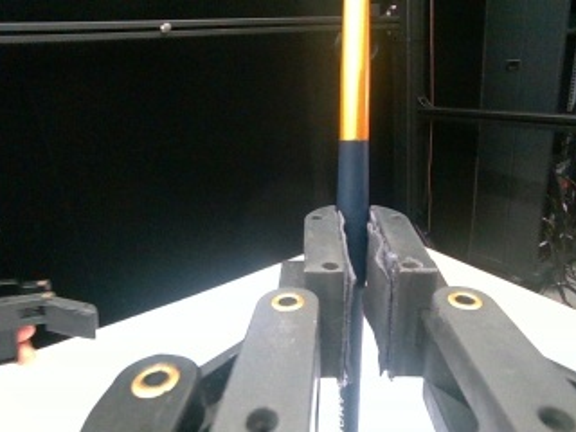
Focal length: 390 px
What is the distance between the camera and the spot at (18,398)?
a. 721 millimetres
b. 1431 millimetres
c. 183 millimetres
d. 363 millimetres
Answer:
d.
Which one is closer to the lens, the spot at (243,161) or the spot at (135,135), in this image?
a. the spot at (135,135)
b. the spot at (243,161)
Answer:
a.
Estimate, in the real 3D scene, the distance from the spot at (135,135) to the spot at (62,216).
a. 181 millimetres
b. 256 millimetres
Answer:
b.
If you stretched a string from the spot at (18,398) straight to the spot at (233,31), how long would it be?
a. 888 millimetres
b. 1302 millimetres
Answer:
a.
